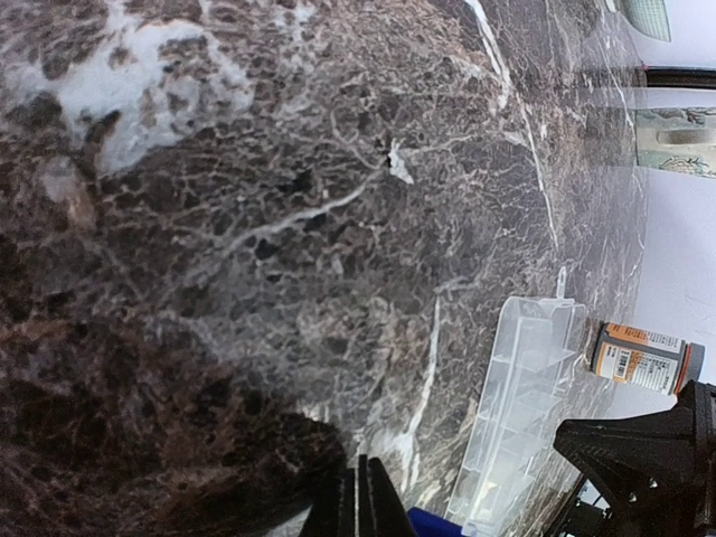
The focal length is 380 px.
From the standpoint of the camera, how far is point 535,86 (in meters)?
0.138

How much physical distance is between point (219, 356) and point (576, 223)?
0.684ft

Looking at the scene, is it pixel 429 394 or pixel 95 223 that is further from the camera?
pixel 429 394

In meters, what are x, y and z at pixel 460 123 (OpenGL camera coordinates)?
(0.033, 0.043, -0.105)

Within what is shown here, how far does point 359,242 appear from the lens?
0.282 feet

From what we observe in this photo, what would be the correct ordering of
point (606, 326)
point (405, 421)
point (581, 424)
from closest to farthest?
point (405, 421)
point (581, 424)
point (606, 326)

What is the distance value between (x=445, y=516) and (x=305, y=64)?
181mm

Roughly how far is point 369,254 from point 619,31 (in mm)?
427

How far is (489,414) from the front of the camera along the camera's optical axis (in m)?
0.140

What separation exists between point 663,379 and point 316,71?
36.1 centimetres

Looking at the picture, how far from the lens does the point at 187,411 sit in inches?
2.54

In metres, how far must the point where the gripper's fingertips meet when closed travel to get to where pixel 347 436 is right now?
0.011

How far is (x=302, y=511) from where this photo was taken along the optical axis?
0.089 metres

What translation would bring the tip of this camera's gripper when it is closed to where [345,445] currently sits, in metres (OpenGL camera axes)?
(-0.003, 0.008, -0.002)

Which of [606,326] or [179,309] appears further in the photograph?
[606,326]

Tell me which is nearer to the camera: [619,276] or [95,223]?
[95,223]

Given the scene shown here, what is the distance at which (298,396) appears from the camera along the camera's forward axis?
81 mm

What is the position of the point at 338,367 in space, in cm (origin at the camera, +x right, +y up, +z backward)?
(-0.2, -2.3, -8.8)

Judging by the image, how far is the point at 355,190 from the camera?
0.083 m

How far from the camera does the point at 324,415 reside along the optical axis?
8.8cm

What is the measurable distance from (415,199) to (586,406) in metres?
0.386

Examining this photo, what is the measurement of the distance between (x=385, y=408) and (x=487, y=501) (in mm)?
98

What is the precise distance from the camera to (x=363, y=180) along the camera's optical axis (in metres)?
0.084

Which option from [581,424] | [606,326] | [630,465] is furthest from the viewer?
[606,326]

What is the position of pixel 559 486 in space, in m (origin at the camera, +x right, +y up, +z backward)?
(0.259, -0.264, -0.369)

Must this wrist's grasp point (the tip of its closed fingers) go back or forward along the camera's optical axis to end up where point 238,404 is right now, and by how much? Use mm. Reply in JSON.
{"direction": "back", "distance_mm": 21}

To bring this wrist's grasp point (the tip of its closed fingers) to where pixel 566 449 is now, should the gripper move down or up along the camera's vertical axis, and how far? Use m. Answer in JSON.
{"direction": "down", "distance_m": 0.046}
